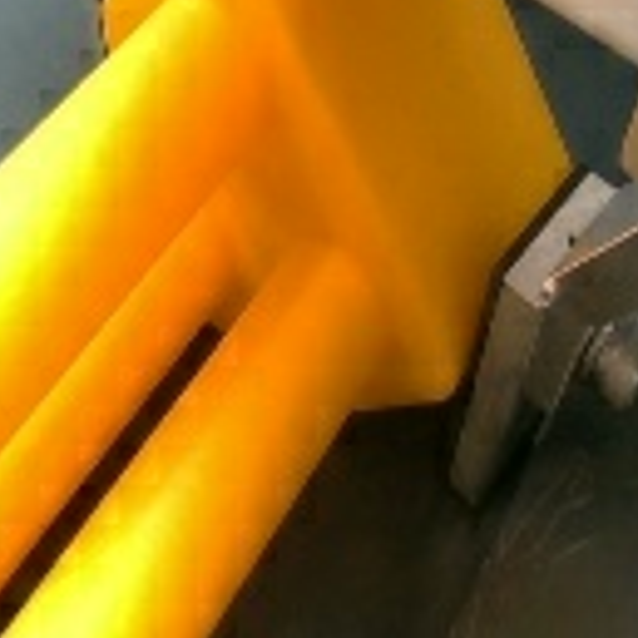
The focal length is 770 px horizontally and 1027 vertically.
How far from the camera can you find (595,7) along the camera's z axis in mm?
72

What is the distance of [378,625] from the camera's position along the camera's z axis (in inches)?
4.58

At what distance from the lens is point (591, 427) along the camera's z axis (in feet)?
0.39

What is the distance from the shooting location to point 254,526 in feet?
0.31

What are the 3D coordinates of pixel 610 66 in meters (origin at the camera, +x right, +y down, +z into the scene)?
(0.072, -0.046, 0.201)

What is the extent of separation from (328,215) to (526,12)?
129mm

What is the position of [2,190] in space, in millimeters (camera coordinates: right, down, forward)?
(-37, -11, 89)

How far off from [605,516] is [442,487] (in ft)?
0.11

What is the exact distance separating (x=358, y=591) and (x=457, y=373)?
1.19 inches

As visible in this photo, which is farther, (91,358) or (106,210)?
(91,358)

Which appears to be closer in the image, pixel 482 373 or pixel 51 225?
pixel 51 225

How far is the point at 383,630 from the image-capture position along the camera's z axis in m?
0.12

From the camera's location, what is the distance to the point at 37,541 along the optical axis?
11.8 centimetres

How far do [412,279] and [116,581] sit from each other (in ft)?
0.16

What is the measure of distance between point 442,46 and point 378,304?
3.0 cm

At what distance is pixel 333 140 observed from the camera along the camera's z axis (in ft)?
0.33

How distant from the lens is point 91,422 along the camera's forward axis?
11.2cm

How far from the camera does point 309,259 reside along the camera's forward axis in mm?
108

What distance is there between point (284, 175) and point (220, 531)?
0.04 meters

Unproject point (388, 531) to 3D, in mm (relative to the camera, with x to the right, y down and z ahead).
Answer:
(11, 26, 125)
